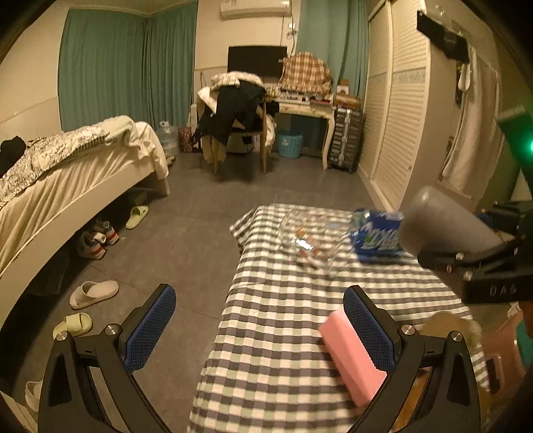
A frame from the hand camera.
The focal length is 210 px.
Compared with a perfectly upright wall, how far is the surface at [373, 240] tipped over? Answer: Approximately 7 degrees
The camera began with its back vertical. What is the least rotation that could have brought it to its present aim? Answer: Approximately 33 degrees
